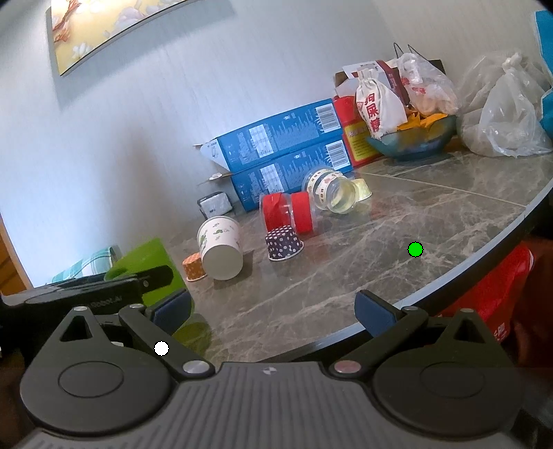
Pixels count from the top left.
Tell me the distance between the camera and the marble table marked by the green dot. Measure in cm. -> Approx. 22.2 cm
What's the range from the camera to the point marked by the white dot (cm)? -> Approx. 6.3 cm
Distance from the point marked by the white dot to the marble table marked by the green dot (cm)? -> Approx. 23.3 cm
